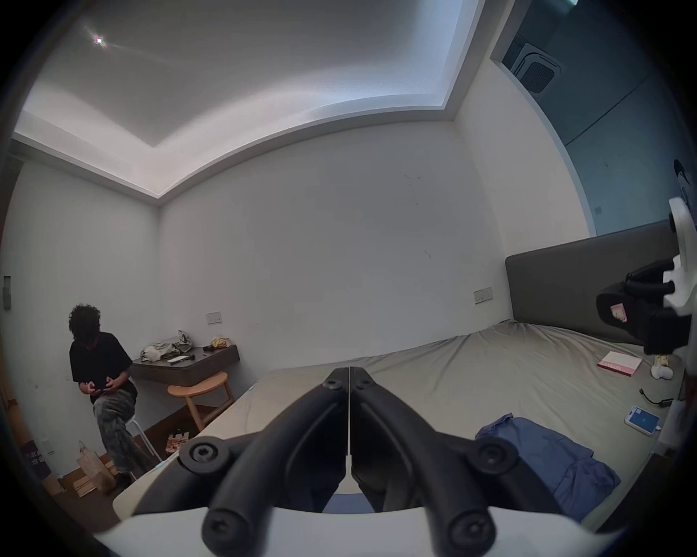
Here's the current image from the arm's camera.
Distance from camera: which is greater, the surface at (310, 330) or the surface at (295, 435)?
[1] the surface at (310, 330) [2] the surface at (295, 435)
1
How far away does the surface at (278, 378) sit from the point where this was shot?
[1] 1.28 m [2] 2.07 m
1
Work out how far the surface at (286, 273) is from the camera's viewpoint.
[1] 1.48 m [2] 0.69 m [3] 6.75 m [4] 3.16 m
1
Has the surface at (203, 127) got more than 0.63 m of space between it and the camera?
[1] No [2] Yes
2
